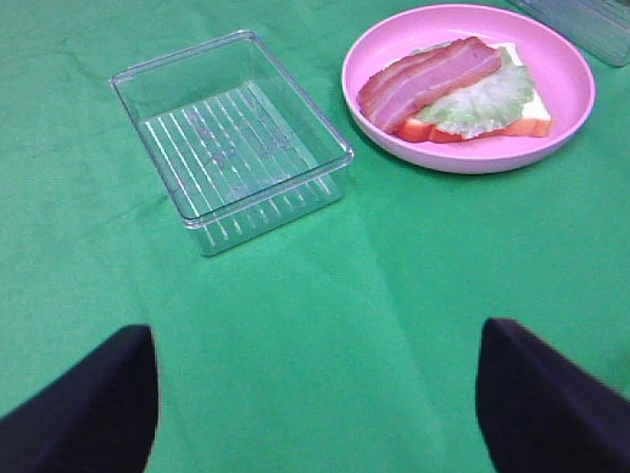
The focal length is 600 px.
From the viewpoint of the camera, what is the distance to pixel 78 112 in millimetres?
550

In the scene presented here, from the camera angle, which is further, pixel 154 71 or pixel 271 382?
pixel 154 71

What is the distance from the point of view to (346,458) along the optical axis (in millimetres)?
350

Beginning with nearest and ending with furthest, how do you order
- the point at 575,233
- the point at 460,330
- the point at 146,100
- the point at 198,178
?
the point at 460,330, the point at 575,233, the point at 198,178, the point at 146,100

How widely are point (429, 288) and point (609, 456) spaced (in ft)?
1.132

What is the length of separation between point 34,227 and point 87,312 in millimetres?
97

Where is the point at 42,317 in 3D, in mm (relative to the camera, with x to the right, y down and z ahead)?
(-186, 55, 417)

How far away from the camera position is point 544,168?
48.0cm

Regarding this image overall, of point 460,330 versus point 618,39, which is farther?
point 618,39

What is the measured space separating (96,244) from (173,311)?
0.090m

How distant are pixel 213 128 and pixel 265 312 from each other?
0.196m

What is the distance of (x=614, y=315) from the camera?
400 millimetres

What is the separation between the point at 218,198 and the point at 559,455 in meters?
0.405

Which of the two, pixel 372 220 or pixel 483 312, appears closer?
pixel 483 312

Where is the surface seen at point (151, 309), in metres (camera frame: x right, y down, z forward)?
(-0.112, 0.049, 0.416)

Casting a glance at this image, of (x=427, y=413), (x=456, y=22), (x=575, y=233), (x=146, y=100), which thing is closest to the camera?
(x=427, y=413)

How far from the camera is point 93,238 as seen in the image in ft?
1.498

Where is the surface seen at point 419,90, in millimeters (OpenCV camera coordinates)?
(87, -121, 496)

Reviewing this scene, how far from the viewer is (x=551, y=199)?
1.511ft

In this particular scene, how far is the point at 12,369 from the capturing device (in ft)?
1.290

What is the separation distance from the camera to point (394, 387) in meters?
0.374

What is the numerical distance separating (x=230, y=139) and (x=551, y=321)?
0.292 m

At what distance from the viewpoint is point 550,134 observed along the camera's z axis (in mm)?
490
